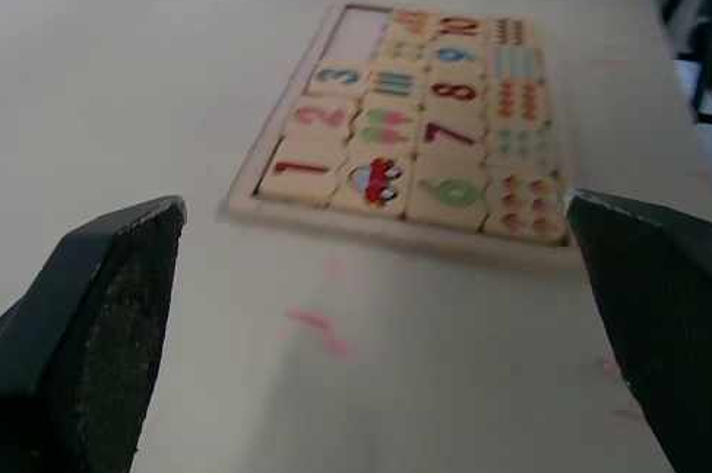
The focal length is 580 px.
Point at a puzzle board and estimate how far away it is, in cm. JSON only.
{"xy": [413, 135], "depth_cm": 24.5}
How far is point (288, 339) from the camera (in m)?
0.170
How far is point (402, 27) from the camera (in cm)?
33.0
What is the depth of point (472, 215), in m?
0.208
